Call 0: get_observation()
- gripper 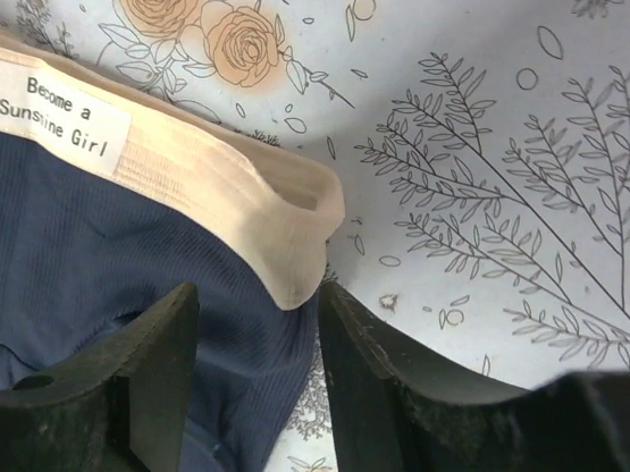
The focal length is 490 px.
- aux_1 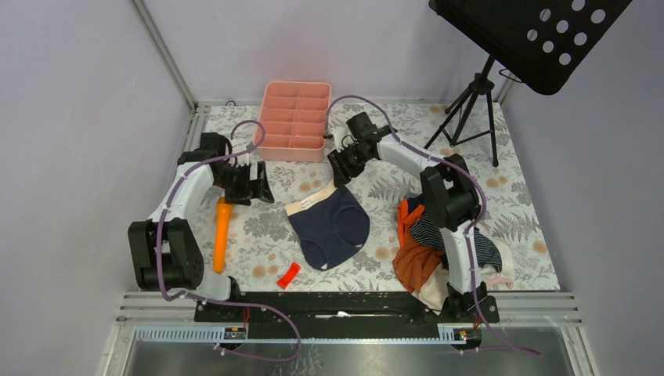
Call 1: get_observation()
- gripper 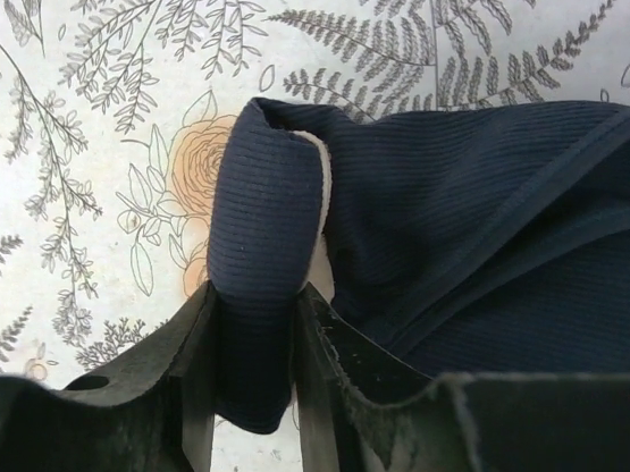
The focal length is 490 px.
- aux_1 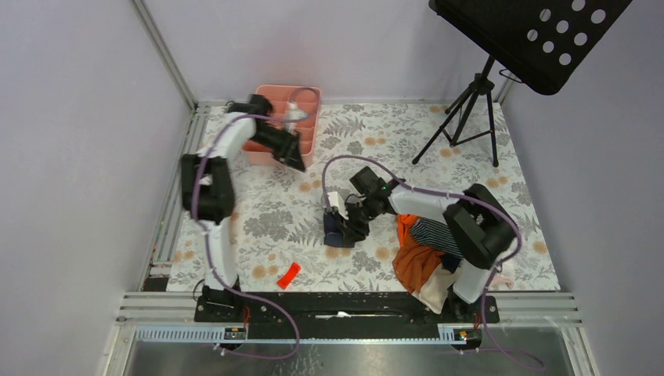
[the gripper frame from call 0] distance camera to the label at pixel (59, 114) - 188mm.
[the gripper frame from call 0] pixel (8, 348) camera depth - 239mm.
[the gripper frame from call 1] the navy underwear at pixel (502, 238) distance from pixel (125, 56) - 143mm.
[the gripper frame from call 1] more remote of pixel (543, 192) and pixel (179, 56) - Pixel (179, 56).
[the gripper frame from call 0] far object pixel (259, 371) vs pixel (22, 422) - Pixel (259, 371).
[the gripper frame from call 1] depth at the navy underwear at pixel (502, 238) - 137mm.
